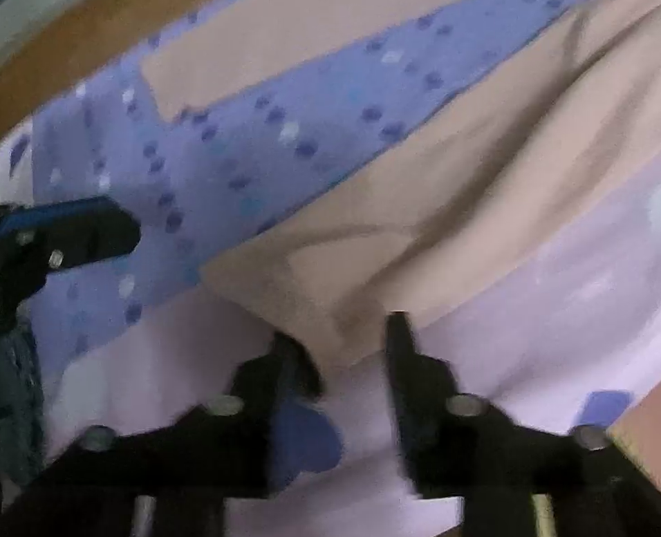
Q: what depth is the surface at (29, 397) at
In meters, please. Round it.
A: Around 0.20 meters.
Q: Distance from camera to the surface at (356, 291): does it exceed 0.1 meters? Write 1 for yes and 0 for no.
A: 1
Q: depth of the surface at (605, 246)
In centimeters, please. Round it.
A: Around 16 centimeters.
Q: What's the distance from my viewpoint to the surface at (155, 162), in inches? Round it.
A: Around 10 inches.
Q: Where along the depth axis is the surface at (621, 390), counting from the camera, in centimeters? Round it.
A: Around 14 centimeters.
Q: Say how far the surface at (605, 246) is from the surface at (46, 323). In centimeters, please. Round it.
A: Around 31 centimeters.
